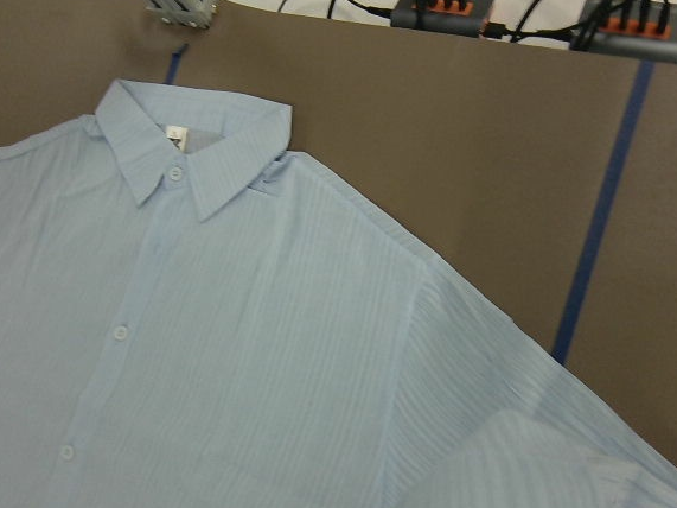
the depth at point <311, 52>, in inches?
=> Roughly 19.1 in from the viewpoint.
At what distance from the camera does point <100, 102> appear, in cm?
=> The camera is 55.5 cm from point <100, 102>.
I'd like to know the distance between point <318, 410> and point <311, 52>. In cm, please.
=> About 30.3 cm apart.
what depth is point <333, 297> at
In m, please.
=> Somewhere near 0.420 m.
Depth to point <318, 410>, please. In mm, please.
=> It's roughly 401 mm from the lens.
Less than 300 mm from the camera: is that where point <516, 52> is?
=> no
